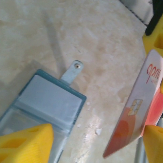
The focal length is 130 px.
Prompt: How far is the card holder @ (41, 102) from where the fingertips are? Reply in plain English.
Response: The distance from the fingertips to the card holder @ (41, 102) is 15.2 centimetres.

